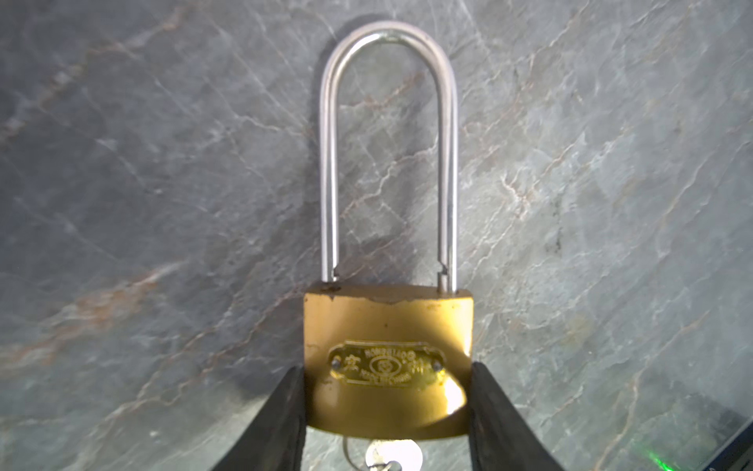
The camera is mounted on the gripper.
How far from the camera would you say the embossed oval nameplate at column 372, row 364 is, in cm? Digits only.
8.2
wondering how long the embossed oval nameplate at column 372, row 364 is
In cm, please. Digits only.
3.6
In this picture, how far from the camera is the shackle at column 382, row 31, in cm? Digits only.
9.2
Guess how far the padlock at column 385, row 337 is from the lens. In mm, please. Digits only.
82
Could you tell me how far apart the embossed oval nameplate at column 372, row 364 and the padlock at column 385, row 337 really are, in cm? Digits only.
0.9
